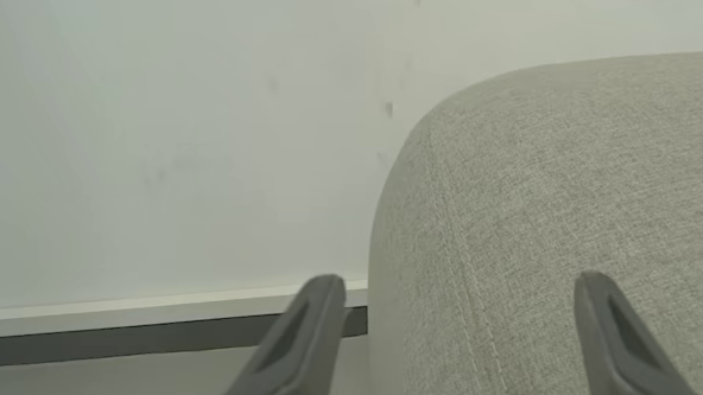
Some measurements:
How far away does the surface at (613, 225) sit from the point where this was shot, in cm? 17.3 cm
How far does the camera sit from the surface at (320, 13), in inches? 18.0 in
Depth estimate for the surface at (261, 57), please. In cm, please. 47.5 cm
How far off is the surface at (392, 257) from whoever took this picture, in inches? 10.5 in
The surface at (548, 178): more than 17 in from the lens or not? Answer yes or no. no
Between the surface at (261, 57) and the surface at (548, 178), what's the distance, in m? 0.314 m
